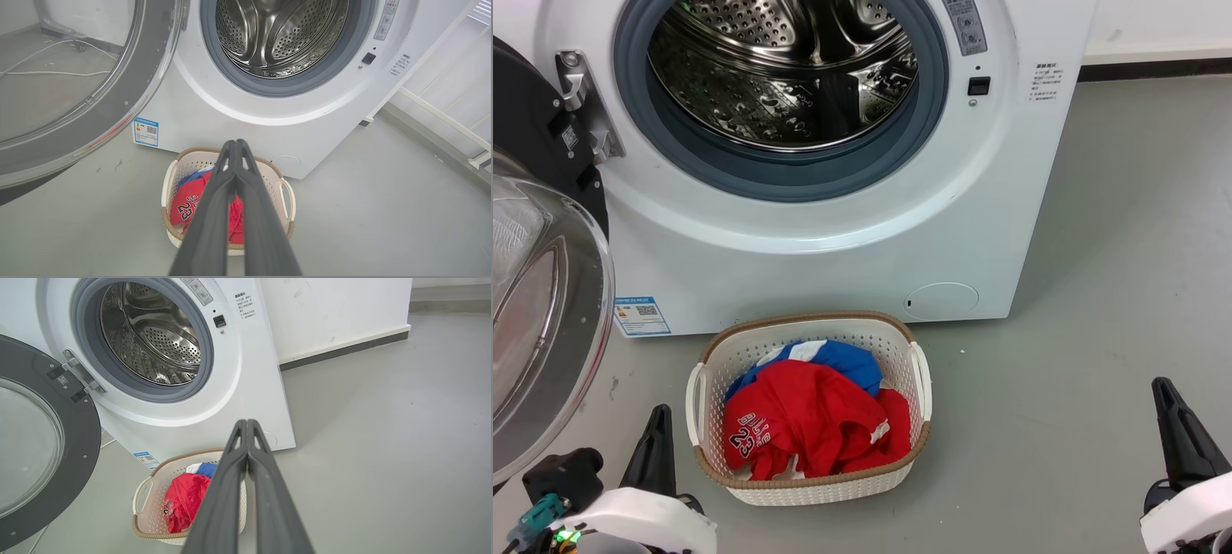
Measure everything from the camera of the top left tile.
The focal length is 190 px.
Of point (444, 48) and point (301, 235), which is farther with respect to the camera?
point (444, 48)

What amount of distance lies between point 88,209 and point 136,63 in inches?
16.19

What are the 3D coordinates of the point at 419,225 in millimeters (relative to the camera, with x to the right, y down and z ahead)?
(761, 404, 779)

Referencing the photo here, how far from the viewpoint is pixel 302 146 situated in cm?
58.3

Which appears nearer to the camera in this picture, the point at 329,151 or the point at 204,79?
the point at 204,79

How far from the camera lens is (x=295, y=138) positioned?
0.56m

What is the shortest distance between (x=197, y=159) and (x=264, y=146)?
0.20m

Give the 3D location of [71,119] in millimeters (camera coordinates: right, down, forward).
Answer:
(-225, -17, 240)

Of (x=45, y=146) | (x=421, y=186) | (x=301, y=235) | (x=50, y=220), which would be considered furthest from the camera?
(x=421, y=186)

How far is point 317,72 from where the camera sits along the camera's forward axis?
1.468 feet

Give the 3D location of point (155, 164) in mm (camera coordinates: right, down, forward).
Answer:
(-282, 101, 600)

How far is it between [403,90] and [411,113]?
0.23 metres

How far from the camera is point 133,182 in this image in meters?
0.54

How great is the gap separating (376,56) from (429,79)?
1.65 metres

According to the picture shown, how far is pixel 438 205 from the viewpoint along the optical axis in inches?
36.42

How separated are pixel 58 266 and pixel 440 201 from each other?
1572mm

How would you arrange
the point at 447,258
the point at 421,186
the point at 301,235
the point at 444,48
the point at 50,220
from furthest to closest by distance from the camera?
the point at 444,48
the point at 421,186
the point at 447,258
the point at 301,235
the point at 50,220

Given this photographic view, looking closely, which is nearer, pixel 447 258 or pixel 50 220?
pixel 50 220

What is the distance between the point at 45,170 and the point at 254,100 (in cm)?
40.3

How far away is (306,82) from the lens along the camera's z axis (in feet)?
1.50

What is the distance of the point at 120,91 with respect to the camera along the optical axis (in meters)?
0.28

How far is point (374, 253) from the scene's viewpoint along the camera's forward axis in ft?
2.03

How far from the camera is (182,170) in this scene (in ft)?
1.67
